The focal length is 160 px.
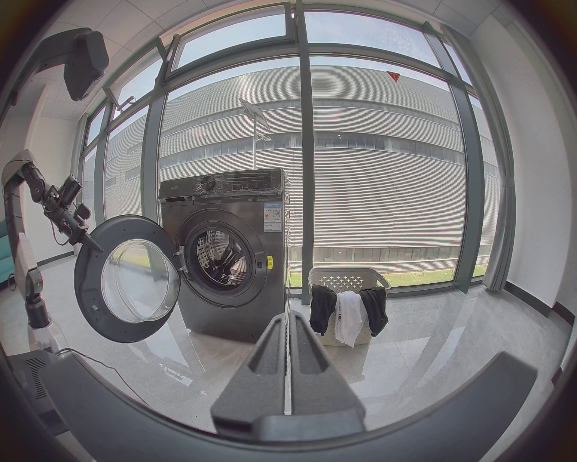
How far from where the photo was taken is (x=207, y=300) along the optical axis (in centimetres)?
67.3

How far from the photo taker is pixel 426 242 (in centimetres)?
99.9

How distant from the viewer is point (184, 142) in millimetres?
1148

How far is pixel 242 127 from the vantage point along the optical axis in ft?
3.476

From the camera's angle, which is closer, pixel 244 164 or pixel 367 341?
pixel 367 341

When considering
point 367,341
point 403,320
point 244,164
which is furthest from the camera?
point 244,164

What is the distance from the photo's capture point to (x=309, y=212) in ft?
3.136

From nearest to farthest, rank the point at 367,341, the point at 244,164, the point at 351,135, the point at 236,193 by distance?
the point at 236,193
the point at 367,341
the point at 351,135
the point at 244,164

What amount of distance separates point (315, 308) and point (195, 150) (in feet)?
4.833

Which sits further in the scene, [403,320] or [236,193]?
[403,320]

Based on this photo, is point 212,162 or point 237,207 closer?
point 237,207

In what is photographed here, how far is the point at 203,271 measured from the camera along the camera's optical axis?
2.385ft

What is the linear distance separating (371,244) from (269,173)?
35.68 inches

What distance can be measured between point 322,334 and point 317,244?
0.630 metres

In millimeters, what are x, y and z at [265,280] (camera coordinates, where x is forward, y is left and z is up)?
(626, 94, -208)

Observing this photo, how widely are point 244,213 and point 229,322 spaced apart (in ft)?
1.802

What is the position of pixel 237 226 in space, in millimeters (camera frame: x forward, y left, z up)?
(597, 198, 18)

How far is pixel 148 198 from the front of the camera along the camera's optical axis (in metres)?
1.177

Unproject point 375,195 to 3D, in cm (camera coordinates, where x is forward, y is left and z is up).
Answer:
(99.9, -61.5, 25.0)

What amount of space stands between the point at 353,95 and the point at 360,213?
890 millimetres

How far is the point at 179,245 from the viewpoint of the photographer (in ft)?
2.112

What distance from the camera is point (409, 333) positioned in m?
0.668

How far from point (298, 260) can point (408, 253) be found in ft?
2.886
